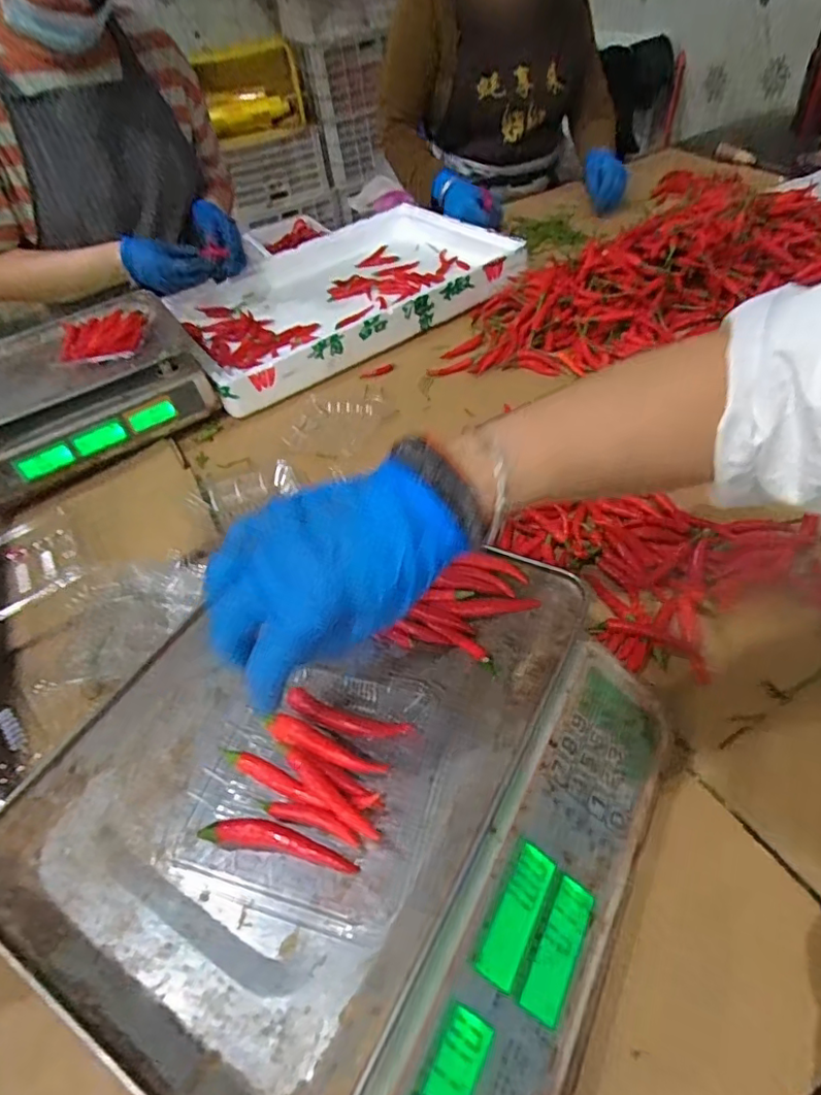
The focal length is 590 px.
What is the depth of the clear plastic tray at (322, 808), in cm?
32.4
